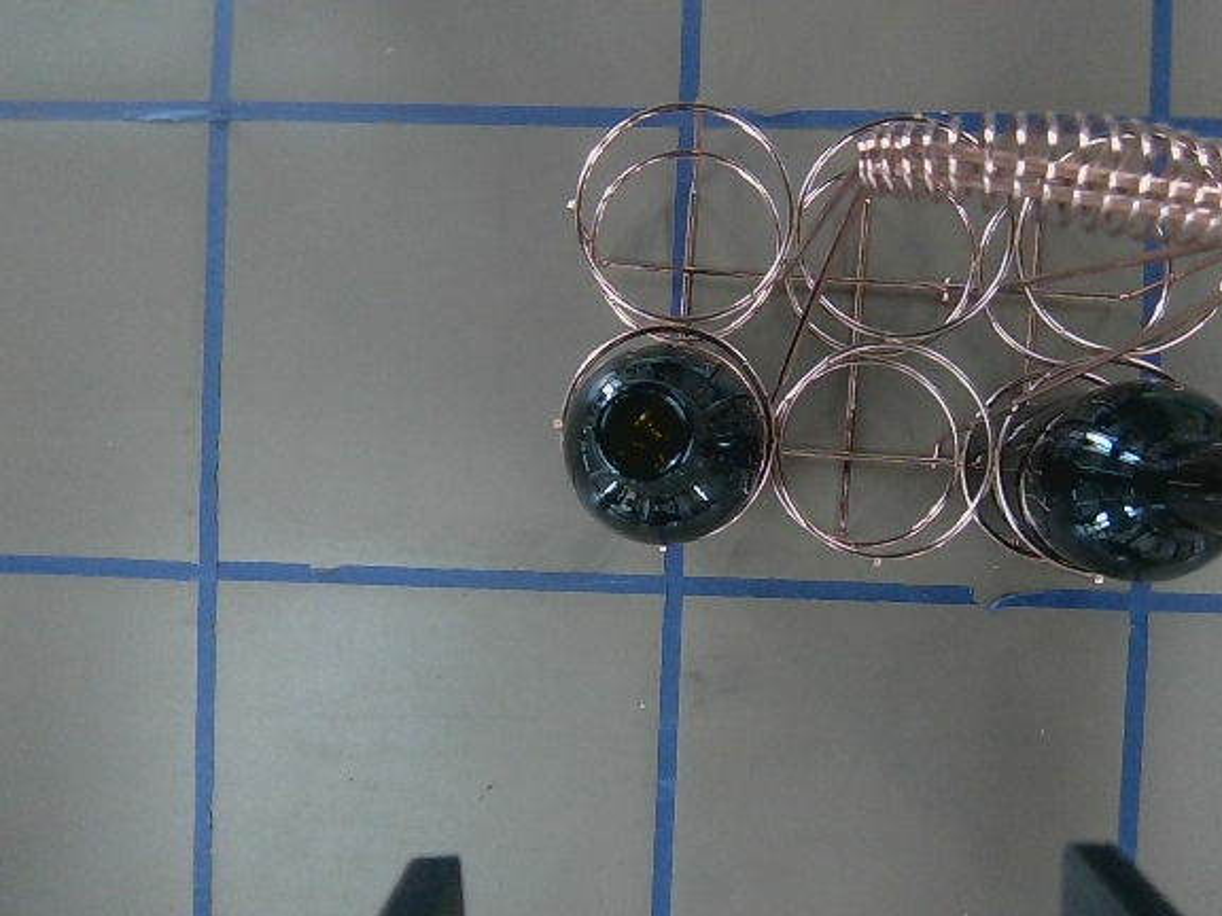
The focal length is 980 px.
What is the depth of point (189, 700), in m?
0.518
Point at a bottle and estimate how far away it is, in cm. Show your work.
Pixel: (1129, 478)
Edges: (1154, 381), (1198, 566)
Apparent size = √((1198 − 1154)² + (566 − 381)²) = 190 px
Real size ≈ 6.5 cm
Depth = focal length × real size ÷ apparent size = 980 × 6.5 ÷ 190 = 33.5 cm
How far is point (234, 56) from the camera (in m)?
0.505
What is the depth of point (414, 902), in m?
0.128
